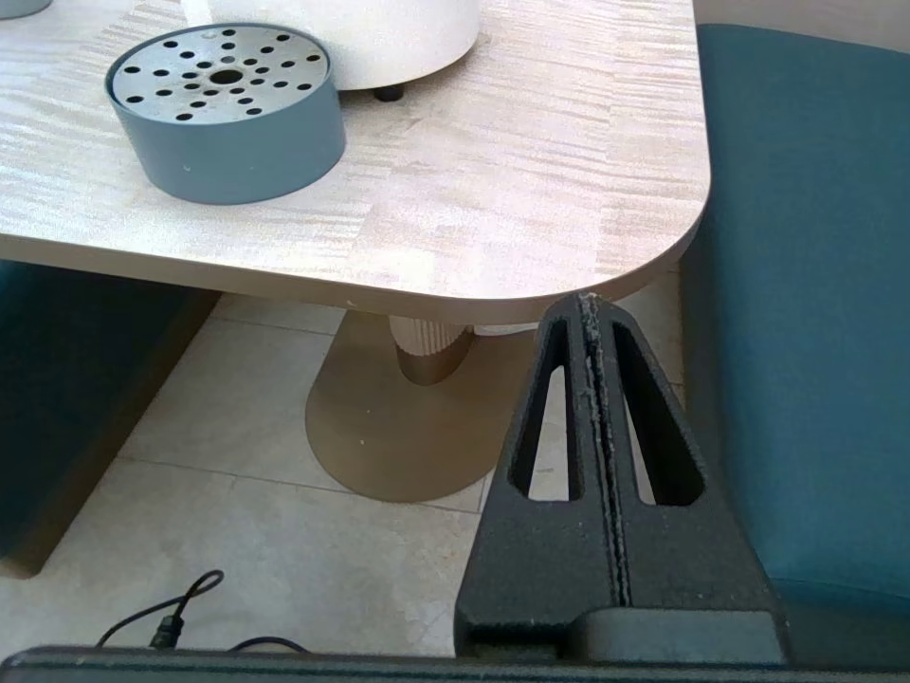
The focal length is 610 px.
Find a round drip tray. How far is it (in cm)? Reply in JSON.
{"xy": [220, 88], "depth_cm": 35.3}
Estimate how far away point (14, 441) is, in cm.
78.5
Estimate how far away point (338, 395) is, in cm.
102.2
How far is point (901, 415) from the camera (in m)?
0.592
